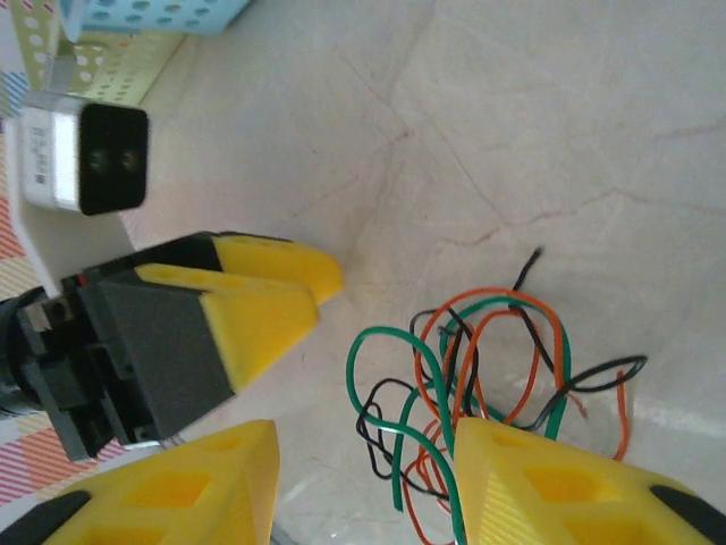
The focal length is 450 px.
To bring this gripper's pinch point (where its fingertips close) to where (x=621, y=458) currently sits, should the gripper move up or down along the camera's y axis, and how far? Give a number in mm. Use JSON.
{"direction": "down", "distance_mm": 23}

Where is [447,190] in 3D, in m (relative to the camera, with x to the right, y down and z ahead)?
(0.034, -0.032, 0.170)

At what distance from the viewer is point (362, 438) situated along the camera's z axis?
249 mm

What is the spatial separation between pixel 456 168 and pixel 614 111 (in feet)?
0.18

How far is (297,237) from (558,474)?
205mm

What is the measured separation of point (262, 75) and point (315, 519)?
29.4 centimetres

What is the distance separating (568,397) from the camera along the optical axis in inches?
5.85

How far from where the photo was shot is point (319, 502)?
0.31 meters

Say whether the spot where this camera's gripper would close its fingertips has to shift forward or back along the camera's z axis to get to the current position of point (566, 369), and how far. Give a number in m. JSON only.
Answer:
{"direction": "forward", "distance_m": 0.048}

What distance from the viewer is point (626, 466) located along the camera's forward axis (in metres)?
0.07

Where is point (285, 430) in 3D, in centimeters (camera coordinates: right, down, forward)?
(-5.3, 11.4, 32.3)

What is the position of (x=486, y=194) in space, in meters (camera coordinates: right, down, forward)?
(0.045, -0.028, 0.158)

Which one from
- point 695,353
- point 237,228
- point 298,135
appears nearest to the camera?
point 695,353

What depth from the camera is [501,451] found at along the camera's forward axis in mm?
74

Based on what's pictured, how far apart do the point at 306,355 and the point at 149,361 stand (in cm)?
13.8

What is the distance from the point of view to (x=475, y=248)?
0.542 ft

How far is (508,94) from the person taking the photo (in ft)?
0.47

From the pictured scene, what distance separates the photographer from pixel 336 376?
256mm

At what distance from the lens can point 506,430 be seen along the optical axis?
8.2 centimetres

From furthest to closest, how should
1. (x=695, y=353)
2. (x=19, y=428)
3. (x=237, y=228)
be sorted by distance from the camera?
(x=19, y=428) → (x=237, y=228) → (x=695, y=353)

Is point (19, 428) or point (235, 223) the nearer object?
point (235, 223)

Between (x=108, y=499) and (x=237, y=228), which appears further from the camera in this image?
(x=237, y=228)

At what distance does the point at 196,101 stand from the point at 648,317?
0.32 metres

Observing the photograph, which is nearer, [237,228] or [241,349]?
[241,349]

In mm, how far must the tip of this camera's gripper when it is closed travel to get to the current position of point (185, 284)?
87

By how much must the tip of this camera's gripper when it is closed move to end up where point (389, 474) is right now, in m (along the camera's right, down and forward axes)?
(0.015, 0.070, 0.140)

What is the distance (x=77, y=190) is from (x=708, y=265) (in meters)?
0.20
